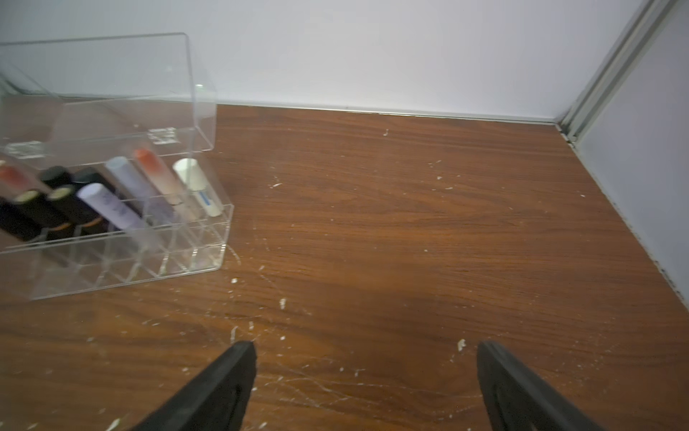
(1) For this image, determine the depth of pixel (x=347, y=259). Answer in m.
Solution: 0.27 m
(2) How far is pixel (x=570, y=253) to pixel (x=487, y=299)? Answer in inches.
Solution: 5 in
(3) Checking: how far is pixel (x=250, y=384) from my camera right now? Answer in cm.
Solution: 9 cm
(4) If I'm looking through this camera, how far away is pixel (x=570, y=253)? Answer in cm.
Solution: 28 cm
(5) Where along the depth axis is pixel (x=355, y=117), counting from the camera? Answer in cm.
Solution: 47 cm
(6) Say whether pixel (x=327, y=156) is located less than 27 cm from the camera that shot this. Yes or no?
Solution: no
